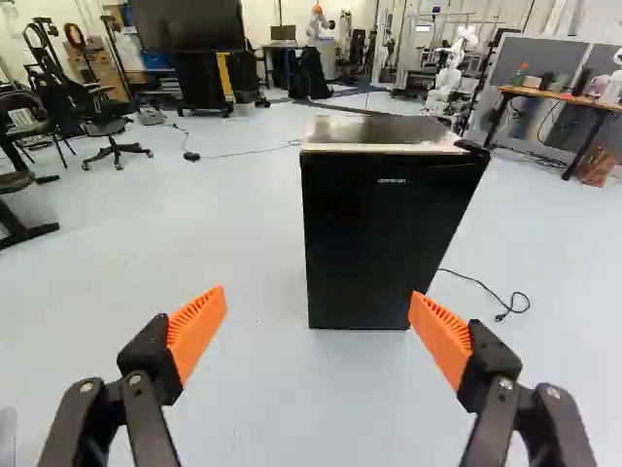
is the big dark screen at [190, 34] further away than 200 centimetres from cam Yep.
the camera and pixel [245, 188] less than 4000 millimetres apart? Yep.
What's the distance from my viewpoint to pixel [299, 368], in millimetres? Approximately 905 millimetres.
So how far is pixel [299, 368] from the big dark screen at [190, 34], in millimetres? Approximately 4112 millimetres.
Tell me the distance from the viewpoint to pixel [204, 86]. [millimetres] Approximately 3713 millimetres.
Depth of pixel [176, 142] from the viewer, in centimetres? Approximately 300.9 centimetres.
